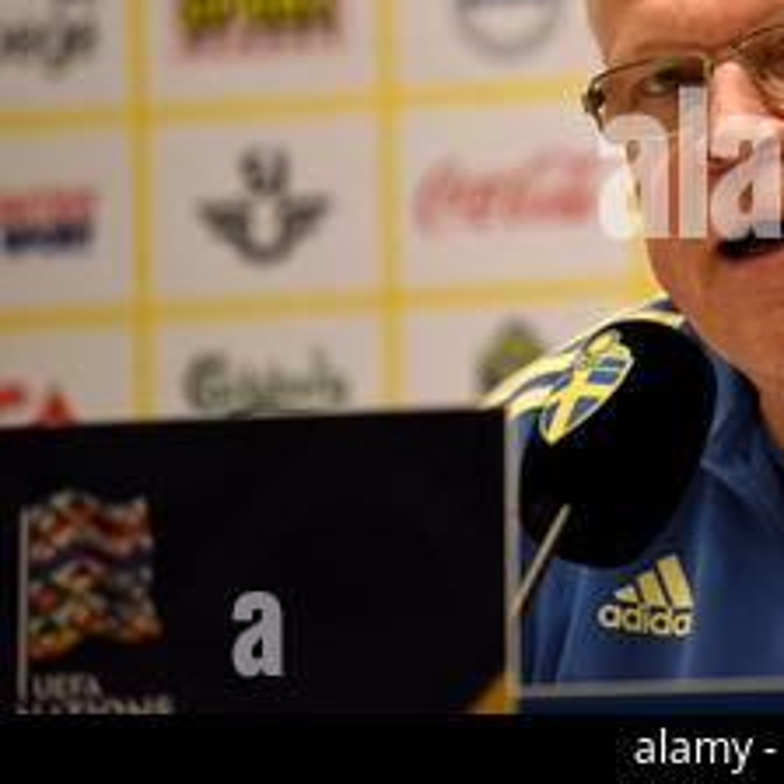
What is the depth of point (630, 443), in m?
1.98
